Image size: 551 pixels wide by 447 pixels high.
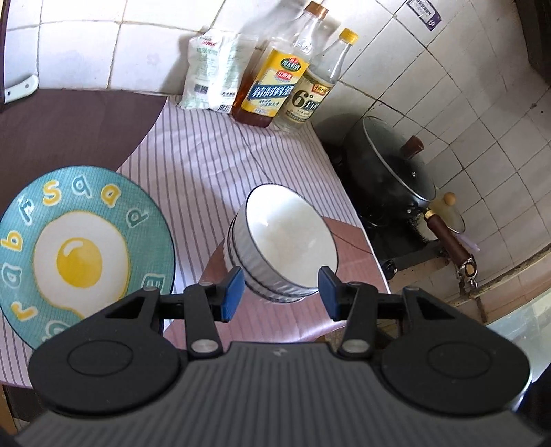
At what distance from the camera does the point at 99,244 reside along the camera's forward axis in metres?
0.210

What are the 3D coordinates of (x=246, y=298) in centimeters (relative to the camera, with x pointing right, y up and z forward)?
(-3.5, -9.9, 28.6)

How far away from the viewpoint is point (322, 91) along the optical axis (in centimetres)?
43.4

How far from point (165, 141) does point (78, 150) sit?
133 mm

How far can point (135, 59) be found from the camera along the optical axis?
31.8 centimetres

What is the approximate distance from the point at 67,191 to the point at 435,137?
1.077 metres

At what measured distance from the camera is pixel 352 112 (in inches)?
23.88

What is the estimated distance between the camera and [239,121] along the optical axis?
45.0cm

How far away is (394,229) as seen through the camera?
0.632 m

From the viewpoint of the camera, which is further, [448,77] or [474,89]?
[474,89]

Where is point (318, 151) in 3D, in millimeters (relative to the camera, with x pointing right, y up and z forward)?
(87, 131, 531)

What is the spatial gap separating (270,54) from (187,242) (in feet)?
1.002

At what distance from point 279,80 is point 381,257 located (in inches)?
16.72

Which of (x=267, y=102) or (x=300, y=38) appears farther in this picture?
(x=267, y=102)

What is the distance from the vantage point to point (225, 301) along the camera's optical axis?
103mm

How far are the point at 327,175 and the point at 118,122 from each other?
38.9 cm

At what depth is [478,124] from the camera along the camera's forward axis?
782mm

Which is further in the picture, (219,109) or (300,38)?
(219,109)

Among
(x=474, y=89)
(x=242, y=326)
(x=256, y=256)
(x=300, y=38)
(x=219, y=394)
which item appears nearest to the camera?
(x=219, y=394)

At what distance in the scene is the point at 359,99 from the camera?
56.6cm

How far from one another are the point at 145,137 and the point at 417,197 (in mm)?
491

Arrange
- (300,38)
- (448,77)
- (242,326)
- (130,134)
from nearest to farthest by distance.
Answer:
(242,326)
(130,134)
(300,38)
(448,77)

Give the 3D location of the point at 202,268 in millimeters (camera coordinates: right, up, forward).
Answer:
(-85, -63, 280)
